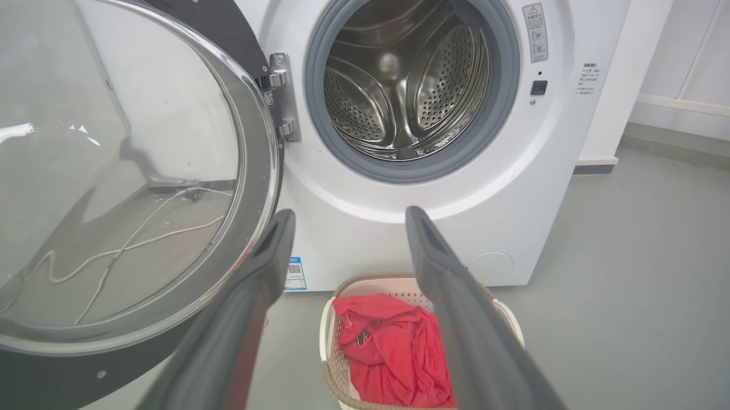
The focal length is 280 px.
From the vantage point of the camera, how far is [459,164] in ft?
1.687

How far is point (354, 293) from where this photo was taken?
54.6cm

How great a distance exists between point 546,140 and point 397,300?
393 mm

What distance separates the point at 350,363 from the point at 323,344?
0.393ft

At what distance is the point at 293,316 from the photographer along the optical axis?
65.0 cm

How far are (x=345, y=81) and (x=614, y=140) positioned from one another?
3.594ft

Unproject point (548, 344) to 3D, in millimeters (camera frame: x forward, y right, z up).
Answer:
(565, 388, -306)

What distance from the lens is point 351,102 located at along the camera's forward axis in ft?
2.655

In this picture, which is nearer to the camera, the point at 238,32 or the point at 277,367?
the point at 238,32

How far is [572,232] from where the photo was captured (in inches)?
33.64

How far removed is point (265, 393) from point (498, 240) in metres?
0.548

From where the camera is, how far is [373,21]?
0.694 metres

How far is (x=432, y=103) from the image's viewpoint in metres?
0.826

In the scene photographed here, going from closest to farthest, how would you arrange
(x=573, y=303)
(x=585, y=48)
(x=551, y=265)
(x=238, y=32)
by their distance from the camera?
(x=238, y=32)
(x=585, y=48)
(x=573, y=303)
(x=551, y=265)

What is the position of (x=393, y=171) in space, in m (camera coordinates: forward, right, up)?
(0.527, 0.058, 0.050)

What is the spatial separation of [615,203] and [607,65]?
0.807 meters

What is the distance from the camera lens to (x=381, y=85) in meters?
0.792

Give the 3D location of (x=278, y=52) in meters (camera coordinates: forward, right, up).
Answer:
(0.422, -0.128, 0.224)

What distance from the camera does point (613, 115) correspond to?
101.7 centimetres

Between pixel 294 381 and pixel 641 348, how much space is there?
70.8 cm

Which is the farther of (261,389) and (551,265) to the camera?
(551,265)

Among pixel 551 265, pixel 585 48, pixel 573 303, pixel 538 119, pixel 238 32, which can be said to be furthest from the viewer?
pixel 551 265
